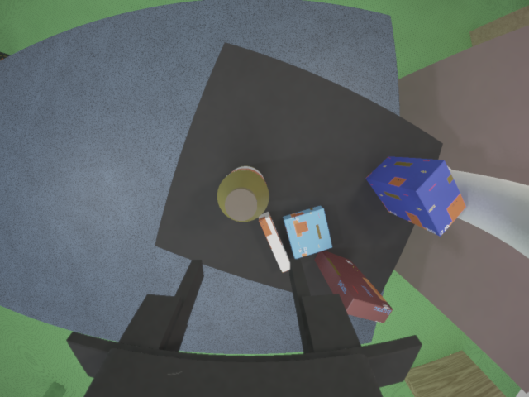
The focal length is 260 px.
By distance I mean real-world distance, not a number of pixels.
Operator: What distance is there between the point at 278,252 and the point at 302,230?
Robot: about 4.8 cm
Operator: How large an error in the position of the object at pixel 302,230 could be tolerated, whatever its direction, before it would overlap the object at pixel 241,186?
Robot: about 4.7 cm
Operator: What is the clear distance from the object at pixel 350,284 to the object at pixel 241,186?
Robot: about 13.1 cm
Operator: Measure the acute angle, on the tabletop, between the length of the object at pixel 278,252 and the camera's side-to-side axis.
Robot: about 67°
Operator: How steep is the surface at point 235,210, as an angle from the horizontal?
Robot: about 0°
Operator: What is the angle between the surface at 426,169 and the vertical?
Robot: about 0°
